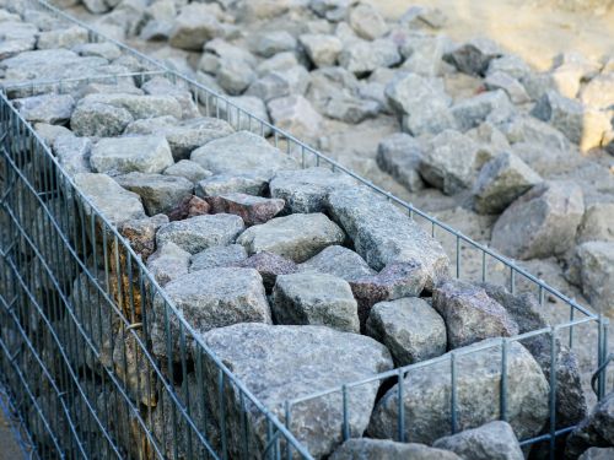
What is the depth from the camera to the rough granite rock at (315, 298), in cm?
318.2
